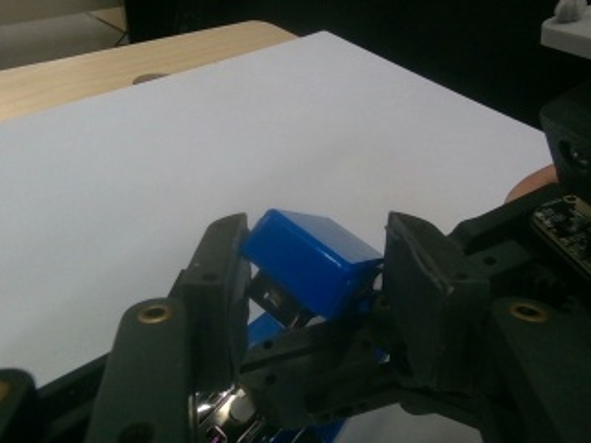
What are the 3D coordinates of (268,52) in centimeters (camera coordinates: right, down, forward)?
(-2.8, -17.5, 41.4)

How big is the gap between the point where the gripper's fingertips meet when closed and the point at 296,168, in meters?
0.17

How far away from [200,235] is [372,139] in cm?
18.2

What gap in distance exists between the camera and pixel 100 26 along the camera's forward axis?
1493 mm

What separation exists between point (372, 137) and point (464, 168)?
0.264ft

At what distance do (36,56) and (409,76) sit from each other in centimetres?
136.8

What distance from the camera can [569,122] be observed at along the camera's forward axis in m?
0.10

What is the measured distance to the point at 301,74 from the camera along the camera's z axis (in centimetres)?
39.4

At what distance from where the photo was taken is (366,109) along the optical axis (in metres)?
0.37

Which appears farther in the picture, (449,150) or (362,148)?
(449,150)

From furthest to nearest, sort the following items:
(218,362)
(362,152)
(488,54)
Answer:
(488,54) → (362,152) → (218,362)

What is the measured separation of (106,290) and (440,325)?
0.16 m

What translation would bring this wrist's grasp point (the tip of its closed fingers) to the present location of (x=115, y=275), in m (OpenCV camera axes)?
(-0.090, 0.018, 0.071)

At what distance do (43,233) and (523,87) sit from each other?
24.48 inches

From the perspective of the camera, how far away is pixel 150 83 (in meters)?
0.32

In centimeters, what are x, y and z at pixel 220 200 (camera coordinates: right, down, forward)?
(-4.5, -1.3, 24.0)

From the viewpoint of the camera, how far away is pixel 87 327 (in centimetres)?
16.4

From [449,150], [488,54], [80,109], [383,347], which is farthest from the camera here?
[488,54]

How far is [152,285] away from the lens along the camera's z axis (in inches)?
7.33

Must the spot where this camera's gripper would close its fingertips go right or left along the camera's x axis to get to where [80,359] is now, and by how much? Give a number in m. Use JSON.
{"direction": "left", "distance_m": 0.090}

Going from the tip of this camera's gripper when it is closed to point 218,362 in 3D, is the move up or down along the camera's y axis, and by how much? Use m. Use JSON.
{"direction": "down", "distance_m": 0.019}

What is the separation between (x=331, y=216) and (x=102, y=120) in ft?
0.55

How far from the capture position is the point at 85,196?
0.21 metres

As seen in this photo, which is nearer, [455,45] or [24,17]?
[455,45]

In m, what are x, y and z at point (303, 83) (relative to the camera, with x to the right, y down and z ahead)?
(0.008, -0.131, 0.381)

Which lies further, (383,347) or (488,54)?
(488,54)

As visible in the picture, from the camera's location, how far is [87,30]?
1446mm
